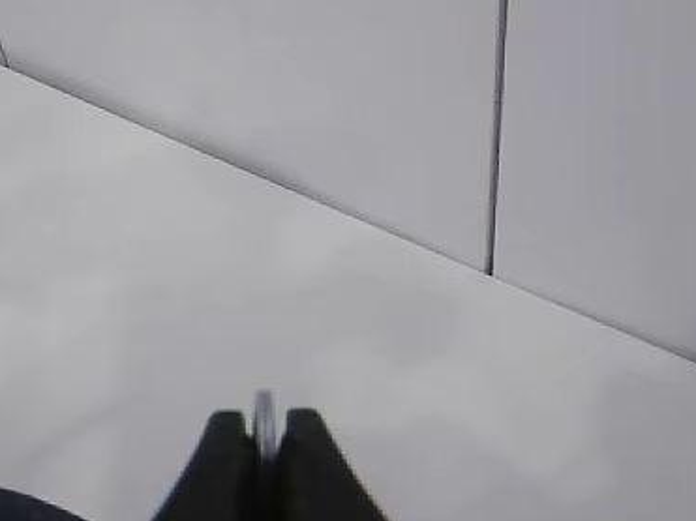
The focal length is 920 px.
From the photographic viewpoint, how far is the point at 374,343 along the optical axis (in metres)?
0.441

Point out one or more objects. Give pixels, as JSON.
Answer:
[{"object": "thin ring", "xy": [263, 413]}]

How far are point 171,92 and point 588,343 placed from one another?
29.2 cm

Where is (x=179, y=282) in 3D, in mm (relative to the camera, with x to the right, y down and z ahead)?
(-90, 12, 486)

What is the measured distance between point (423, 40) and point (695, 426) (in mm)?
198

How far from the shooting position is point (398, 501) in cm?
37.5

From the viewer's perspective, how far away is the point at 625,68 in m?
0.357

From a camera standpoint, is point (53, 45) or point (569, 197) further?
point (53, 45)

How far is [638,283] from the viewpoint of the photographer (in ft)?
1.360

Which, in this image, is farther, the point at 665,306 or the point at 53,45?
the point at 53,45

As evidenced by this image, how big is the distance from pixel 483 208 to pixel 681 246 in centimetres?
9.4

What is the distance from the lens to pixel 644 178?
1.249ft

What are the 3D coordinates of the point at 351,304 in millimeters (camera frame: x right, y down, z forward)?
(2, 22, 461)

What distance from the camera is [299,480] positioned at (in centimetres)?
9.8

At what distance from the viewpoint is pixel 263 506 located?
4.03 inches

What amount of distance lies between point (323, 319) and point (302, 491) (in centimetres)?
36.0

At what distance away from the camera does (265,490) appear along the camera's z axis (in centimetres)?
10.3
